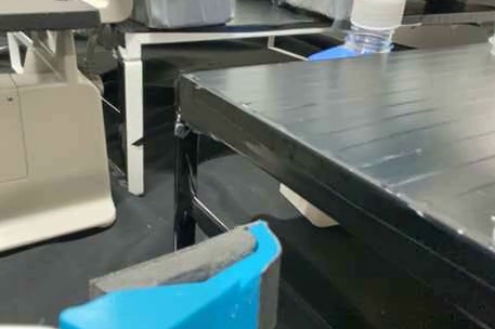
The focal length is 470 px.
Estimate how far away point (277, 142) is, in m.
0.217
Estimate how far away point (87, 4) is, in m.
0.328
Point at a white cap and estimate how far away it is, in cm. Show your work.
Pixel: (379, 3)
Opposite edges: (354, 2), (403, 11)
Apparent span = √((403 − 354)² + (11 − 2)²) = 50 px
Real span ≈ 3.8 cm
Distance = focal length × real span ÷ apparent span = 470 × 3.8 ÷ 50 = 35.7 cm
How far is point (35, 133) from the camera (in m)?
0.361
